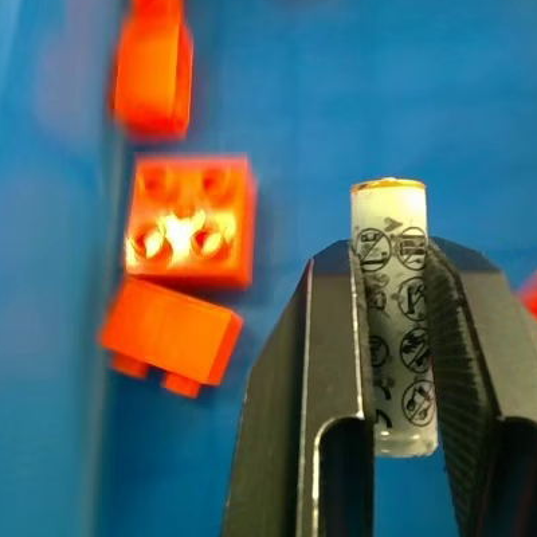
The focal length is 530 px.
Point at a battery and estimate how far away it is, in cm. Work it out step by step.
Pixel: (391, 317)
Endpoints: (386, 178), (400, 457)
Size in the image = √((400 - 386)² + (457 - 178)²) = 279 px
Real size ≈ 4.9 cm
Distance = focal length × real size / size in the image = 530 × 4.9 / 279 = 9.3 cm
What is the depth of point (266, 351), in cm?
7.0
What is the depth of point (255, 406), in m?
0.06
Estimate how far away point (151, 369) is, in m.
0.14
